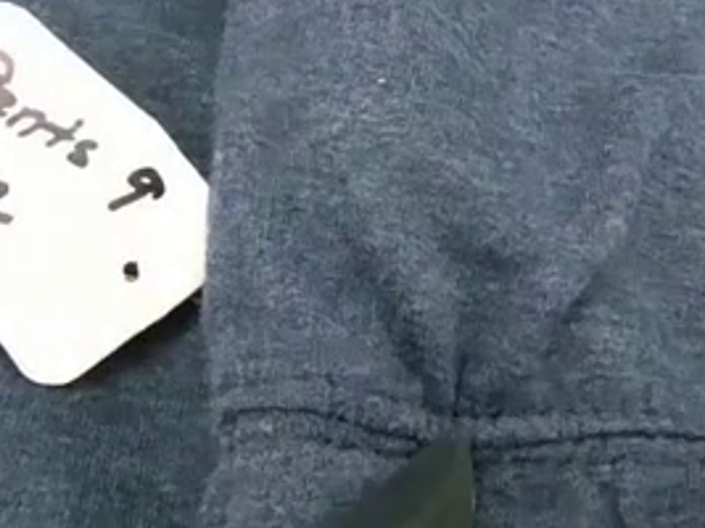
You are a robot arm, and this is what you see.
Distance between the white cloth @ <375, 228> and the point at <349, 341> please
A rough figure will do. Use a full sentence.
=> I don't see the white cloth anywhere in the frame.
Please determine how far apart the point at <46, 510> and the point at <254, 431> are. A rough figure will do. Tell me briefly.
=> approx 3 cm
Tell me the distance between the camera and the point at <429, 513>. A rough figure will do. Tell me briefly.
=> I'd say 8 cm.
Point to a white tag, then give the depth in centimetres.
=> <40, 186>, 14 cm
